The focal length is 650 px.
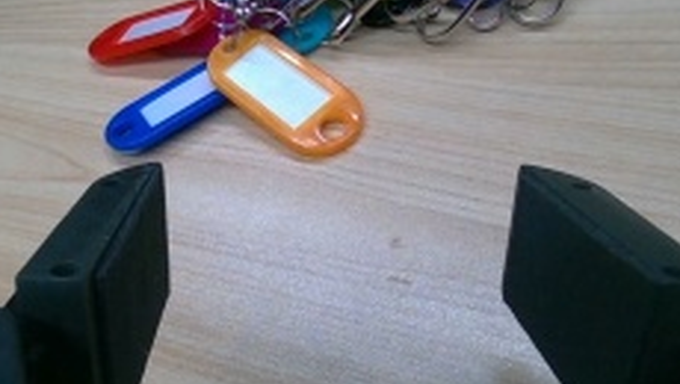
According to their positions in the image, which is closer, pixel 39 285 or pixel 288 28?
pixel 39 285

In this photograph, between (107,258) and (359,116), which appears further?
(359,116)

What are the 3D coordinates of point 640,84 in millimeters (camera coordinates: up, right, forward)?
(25, 69, 156)

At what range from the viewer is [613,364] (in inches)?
3.07

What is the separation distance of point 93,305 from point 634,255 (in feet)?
0.199

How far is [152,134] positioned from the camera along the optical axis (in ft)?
0.542

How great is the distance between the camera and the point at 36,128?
18.4 cm

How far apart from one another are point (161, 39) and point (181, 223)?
0.062 meters

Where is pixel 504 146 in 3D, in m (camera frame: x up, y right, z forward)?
(0.011, 0.037, 0.151)

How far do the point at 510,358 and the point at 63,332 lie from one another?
0.084 meters

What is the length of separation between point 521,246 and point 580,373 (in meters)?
0.021

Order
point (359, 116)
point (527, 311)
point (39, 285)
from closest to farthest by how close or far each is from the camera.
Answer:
point (39, 285)
point (527, 311)
point (359, 116)

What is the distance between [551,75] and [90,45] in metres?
0.136

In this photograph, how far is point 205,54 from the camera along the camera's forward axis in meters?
0.188

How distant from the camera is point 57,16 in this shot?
0.219 m

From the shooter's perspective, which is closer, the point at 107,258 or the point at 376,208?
the point at 107,258

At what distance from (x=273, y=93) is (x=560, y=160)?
0.232ft

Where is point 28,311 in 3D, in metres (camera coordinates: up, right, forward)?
(-0.013, -0.033, 0.066)

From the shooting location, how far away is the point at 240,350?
5.18 inches

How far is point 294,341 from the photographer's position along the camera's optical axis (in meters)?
0.131

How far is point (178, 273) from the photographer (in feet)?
0.476

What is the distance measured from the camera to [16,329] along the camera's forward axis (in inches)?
2.49

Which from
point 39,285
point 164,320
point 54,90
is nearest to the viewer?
point 39,285
